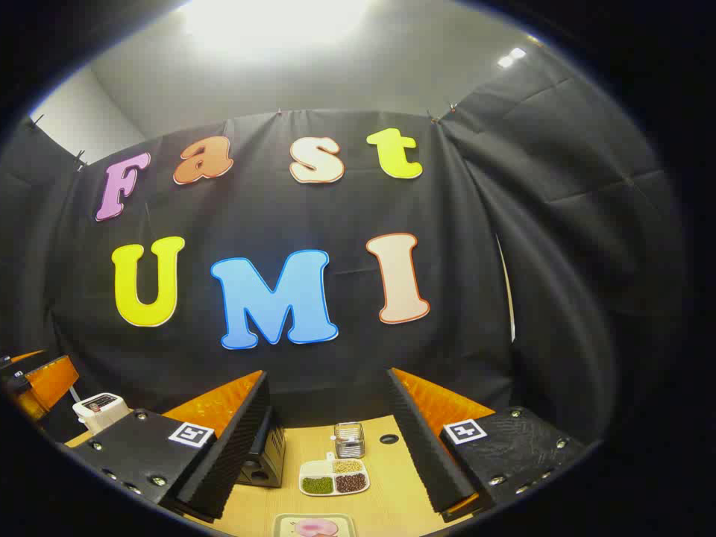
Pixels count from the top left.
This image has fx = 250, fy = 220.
[INFO] the spot at [517, 219] depth (from camera) (metres): 0.593
[INFO] depth reading for the spot at [144, 277] (metres): 0.509
[INFO] est. distance the spot at [522, 323] to the spot at [347, 434] (metres): 0.615
[INFO] the spot at [165, 270] camera distance (metres): 0.532
[INFO] 3D distance between the spot at [144, 277] and the spot at [162, 218] (metres): 0.219
[INFO] depth at the spot at [522, 323] (metres): 0.590
[INFO] real distance the spot at [517, 219] to the spot at [165, 270] (metres): 1.070
[INFO] depth of the spot at [192, 329] (metres): 0.538
